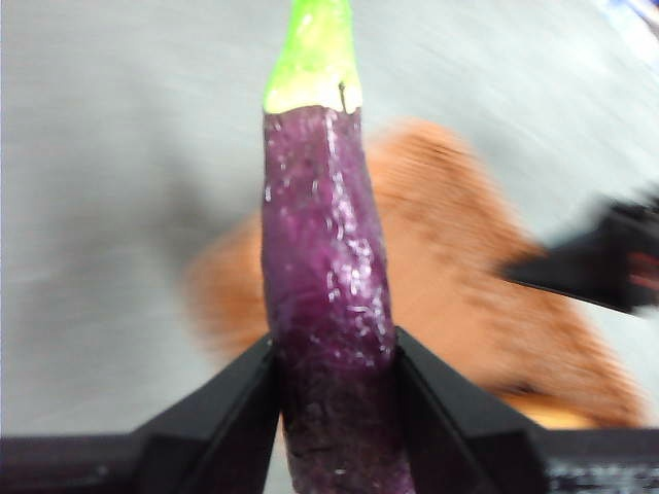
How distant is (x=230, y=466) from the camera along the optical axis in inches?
3.36

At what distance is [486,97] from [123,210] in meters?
0.455

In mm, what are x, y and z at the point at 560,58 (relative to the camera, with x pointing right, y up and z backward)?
(328, 279, -690)

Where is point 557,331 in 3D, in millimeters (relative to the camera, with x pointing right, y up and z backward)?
(170, -65, -363)

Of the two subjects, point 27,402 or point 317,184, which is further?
point 27,402

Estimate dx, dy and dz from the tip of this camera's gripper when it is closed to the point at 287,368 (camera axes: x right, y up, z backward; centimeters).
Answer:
(-1.2, -0.2, 2.3)

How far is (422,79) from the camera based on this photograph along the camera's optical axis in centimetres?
57.7

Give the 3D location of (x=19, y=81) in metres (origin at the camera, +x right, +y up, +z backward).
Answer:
(-0.279, 0.146, -0.410)

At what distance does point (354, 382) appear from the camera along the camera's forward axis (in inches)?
4.12

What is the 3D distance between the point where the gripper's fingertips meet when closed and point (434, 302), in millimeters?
277

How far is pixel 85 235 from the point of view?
375 mm

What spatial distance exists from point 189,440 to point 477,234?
1.126 ft

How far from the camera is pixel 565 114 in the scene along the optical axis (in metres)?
0.638

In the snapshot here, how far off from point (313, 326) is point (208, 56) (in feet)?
1.507

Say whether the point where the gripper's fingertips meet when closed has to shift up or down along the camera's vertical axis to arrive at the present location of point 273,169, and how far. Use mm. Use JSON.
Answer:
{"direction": "up", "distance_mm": 45}

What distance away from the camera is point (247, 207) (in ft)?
1.412

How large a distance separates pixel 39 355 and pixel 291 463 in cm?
29.5

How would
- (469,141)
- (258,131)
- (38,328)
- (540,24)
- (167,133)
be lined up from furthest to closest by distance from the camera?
(540,24), (469,141), (258,131), (167,133), (38,328)

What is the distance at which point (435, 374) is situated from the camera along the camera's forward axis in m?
0.100

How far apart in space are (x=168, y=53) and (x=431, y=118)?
0.972ft

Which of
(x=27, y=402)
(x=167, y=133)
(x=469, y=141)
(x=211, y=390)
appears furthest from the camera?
(x=469, y=141)

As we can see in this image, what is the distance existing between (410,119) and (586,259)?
0.977 feet

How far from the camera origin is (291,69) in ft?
0.353

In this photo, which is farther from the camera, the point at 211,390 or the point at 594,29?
the point at 594,29

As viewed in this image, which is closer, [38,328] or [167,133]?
[38,328]

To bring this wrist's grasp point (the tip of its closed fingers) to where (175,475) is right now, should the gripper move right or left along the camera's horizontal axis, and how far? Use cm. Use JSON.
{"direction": "left", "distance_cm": 2.2}

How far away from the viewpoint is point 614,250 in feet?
0.938
